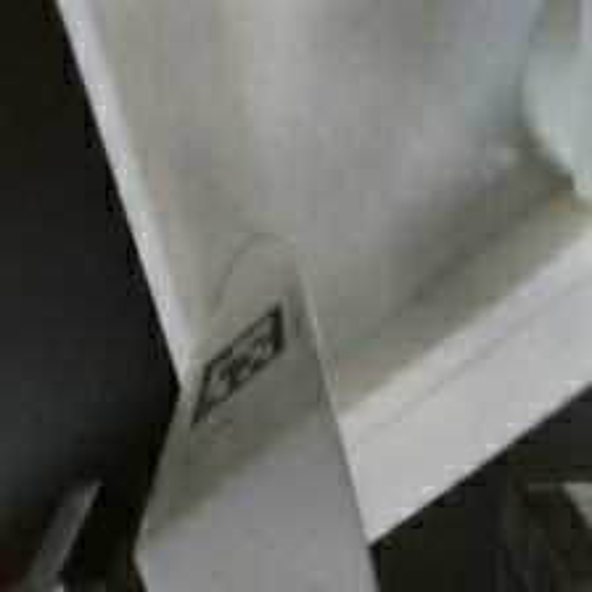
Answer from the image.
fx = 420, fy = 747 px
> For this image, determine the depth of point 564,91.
5.3 in
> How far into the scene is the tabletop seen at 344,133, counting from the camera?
5.6 in
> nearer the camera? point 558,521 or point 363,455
point 558,521
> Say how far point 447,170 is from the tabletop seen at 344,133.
1.5 in
